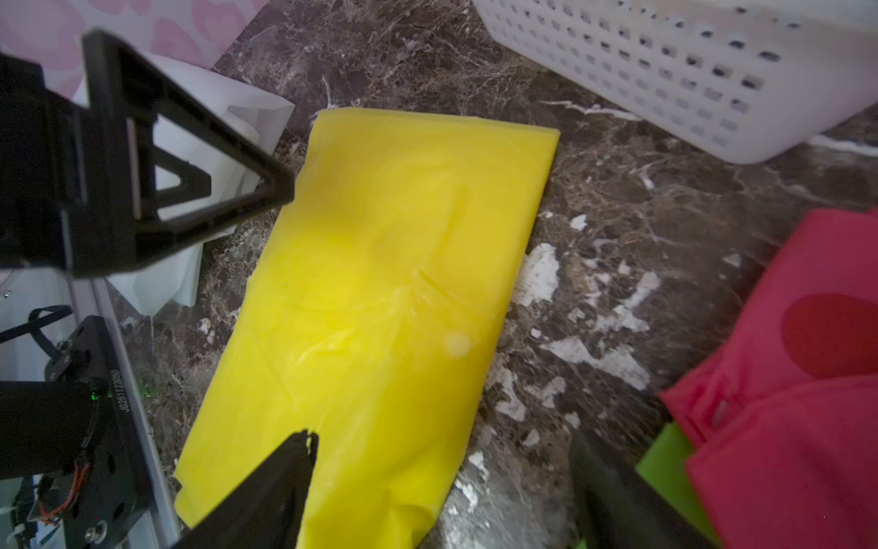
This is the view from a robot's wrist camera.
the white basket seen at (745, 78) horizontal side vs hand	Right
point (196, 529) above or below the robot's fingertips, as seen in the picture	Below
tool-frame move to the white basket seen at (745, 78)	Right 11.4 cm, then up 9.8 cm, then forward 7.0 cm
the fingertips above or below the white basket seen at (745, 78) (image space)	Below
